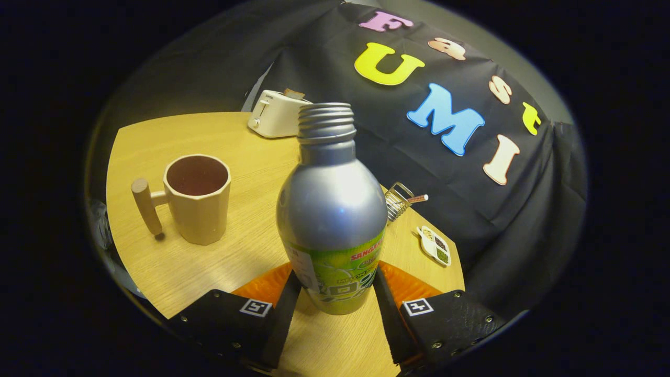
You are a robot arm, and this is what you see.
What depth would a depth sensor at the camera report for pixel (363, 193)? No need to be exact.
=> about 79 mm
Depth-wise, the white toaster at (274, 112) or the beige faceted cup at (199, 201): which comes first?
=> the beige faceted cup
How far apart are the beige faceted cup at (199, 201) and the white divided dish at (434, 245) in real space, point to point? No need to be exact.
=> about 540 mm
